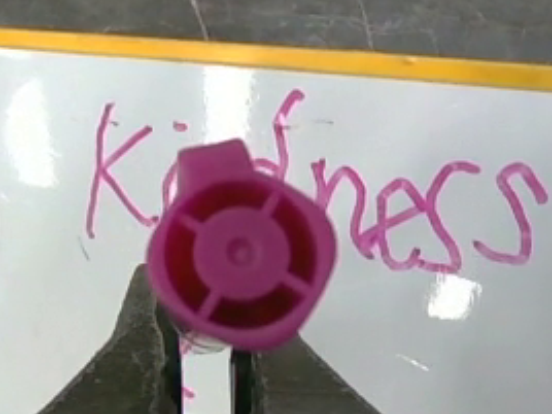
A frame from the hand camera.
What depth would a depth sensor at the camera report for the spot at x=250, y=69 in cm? 21.0 cm.
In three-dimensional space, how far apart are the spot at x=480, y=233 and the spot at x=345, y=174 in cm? 3.6 cm.
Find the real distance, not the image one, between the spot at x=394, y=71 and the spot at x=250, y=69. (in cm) 3.8 cm.
